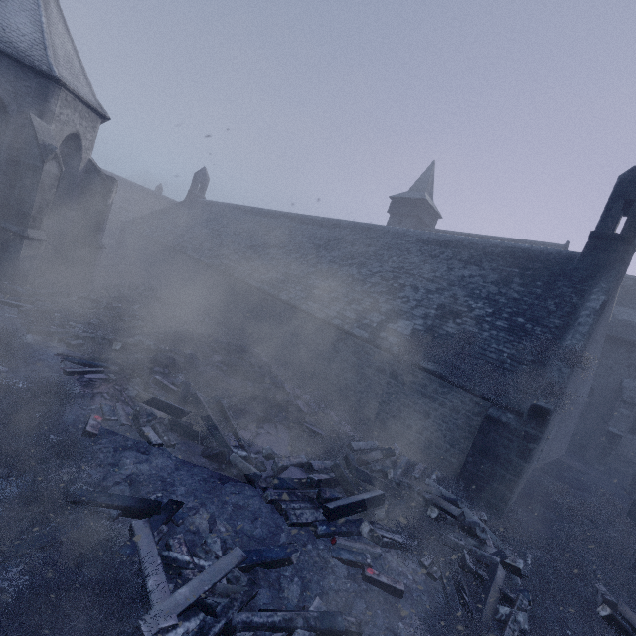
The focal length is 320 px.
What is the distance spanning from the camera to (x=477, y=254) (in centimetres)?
1501

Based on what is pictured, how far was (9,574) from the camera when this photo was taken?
345 centimetres

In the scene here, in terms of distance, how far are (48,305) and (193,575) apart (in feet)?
38.3

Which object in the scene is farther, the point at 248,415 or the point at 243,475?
the point at 248,415

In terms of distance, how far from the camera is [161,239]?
28.7 meters

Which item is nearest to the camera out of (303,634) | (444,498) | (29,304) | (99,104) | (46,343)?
(303,634)

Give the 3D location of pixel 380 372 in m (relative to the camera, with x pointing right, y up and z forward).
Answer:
(2.23, -1.95, 11.43)

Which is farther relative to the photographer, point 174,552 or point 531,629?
point 531,629

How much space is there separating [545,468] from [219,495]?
14.9 meters

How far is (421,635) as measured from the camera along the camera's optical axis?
14.2ft

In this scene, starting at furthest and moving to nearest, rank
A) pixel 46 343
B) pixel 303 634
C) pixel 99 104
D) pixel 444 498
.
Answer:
1. pixel 99 104
2. pixel 46 343
3. pixel 444 498
4. pixel 303 634

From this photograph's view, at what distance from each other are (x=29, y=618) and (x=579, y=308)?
46.6 feet

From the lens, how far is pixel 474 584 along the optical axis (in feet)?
18.3

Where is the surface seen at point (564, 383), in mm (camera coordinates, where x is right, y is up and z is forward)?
(6149, -1621, 7918)

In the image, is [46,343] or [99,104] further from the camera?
[99,104]

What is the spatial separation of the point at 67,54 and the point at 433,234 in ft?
58.1

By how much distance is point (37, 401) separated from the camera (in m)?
6.11

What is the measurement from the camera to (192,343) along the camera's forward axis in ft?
38.1

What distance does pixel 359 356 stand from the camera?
1216 centimetres

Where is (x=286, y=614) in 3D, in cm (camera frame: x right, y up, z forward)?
(-39, -366, 392)

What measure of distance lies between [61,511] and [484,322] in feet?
38.9

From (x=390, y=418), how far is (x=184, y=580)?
8077 millimetres

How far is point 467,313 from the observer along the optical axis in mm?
11781
